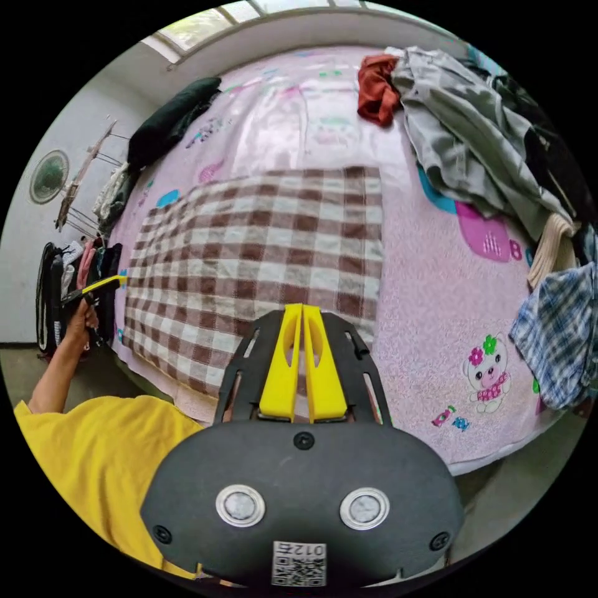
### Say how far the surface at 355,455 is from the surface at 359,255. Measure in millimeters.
219 mm

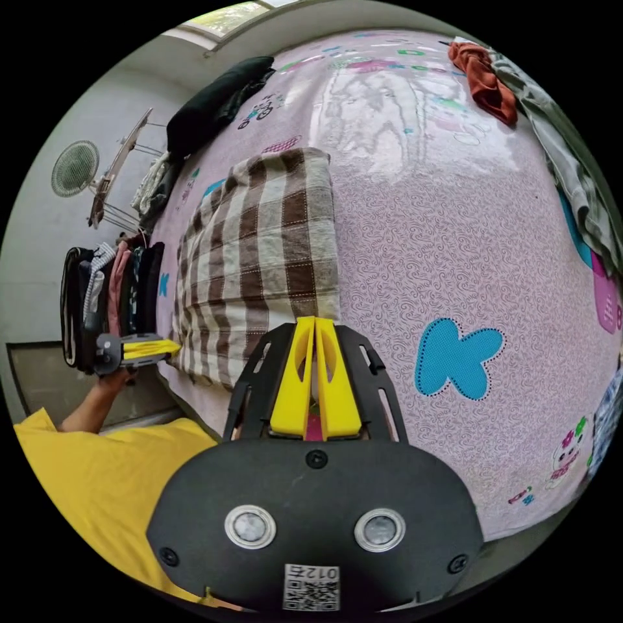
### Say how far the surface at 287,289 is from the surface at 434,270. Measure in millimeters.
137 mm

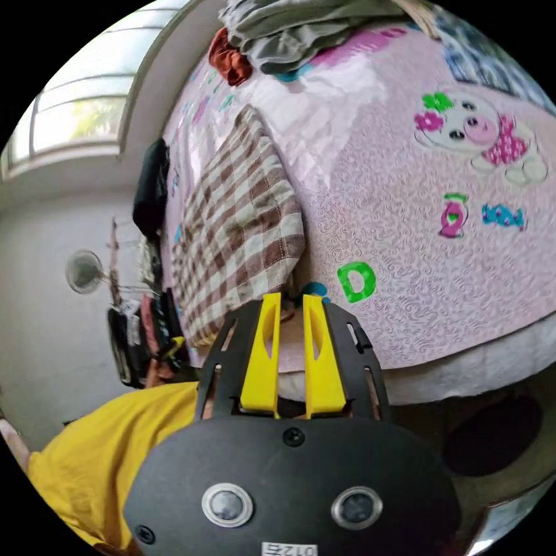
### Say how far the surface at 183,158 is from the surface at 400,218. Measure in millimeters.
836 mm

